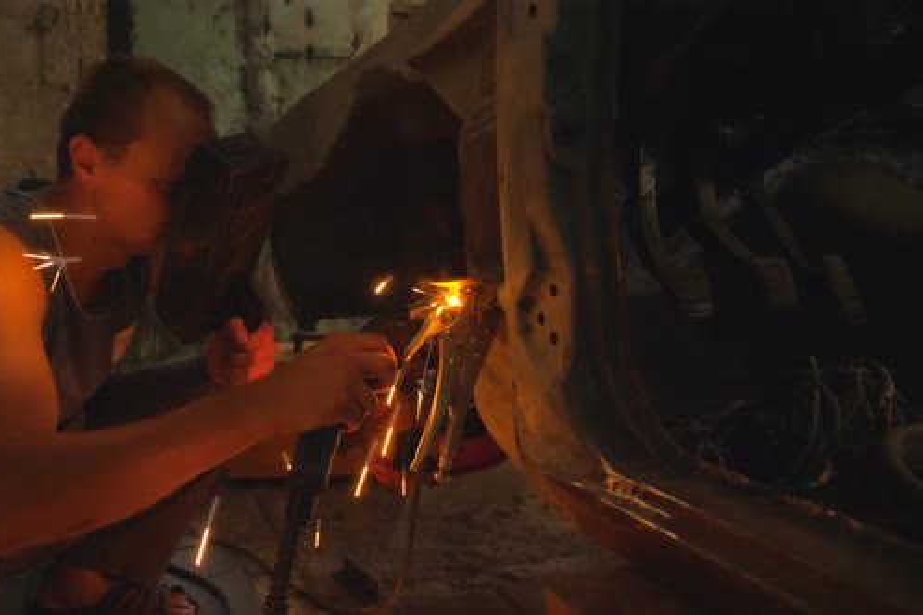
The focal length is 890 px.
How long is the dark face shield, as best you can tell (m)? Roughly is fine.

0.3 m.

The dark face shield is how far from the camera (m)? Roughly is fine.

1.3 m.

